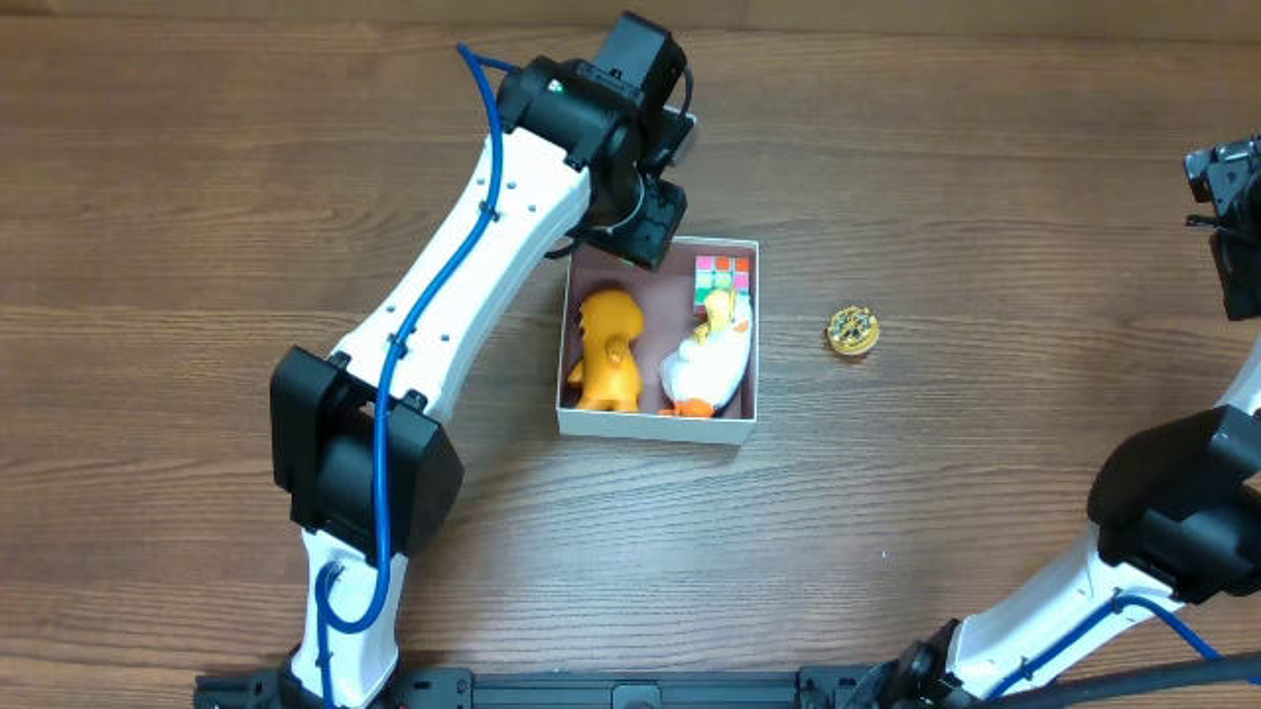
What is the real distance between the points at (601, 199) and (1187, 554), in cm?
42.6
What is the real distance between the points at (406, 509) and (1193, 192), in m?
0.689
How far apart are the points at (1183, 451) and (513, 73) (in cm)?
44.0
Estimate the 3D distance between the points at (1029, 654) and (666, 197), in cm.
42.5
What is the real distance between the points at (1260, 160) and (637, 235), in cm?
48.2
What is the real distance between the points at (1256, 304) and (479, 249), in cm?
59.8
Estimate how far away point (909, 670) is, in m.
0.722
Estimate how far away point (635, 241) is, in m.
0.706
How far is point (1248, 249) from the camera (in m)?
0.682
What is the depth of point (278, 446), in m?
0.496
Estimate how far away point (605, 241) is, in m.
0.711
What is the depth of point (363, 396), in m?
0.502
